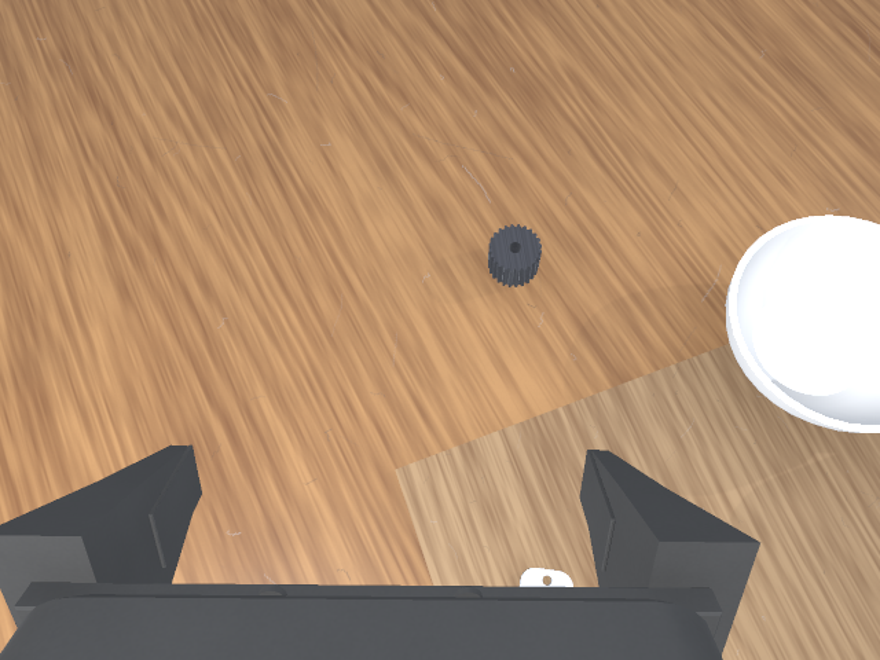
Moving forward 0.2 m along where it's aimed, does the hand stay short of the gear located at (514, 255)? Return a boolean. false
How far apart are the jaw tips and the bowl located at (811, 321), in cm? 22.8 cm
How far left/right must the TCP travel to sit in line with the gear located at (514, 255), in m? right 0.049 m
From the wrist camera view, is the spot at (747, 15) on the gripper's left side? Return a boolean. false
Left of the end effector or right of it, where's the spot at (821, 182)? right
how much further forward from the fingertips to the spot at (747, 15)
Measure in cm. 27.4 cm
